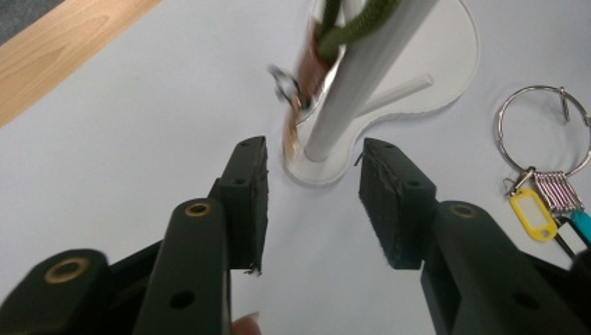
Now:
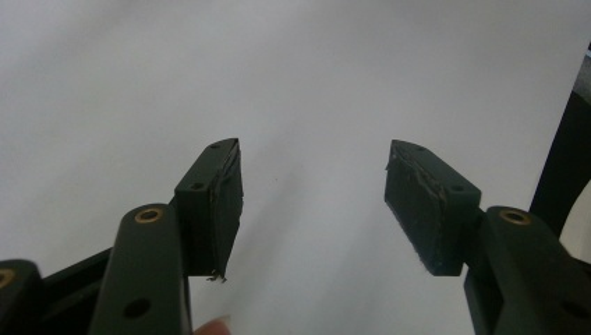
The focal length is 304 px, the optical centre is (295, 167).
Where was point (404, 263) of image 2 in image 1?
out of view
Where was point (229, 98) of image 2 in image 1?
[381, 293]
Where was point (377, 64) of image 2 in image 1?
hidden
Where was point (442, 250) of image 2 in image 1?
on the gripper
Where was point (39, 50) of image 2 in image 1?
hidden
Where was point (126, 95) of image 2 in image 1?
[312, 295]
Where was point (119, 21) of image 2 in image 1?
[299, 228]
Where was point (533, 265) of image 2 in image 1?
on the gripper
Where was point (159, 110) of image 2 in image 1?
[335, 307]
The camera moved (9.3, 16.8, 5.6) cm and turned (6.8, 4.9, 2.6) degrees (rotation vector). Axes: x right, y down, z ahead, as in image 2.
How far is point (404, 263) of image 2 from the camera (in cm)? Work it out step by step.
Same point in image 1: out of view, so can't triangulate
Depth by eye ≈ 16.2 cm
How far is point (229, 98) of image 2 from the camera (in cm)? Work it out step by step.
Same point in image 1: (381, 293)
Lens distortion: small
Corrected for the turn = (381, 293) rotated by (-6.8, -4.9, -2.6) degrees = (364, 331)
Parallax in y = 331 − 98 = 233 px
Pixels from centre = 331 − 167 = 164 px
Depth = (focal length × move down − pixels from centre × move ahead) ÷ parallax = (304 × 16.8 − 164 × 5.6) ÷ 233 = (5107.2 − 918.4) ÷ 233 = 4188.8 ÷ 233 = 18.0 cm
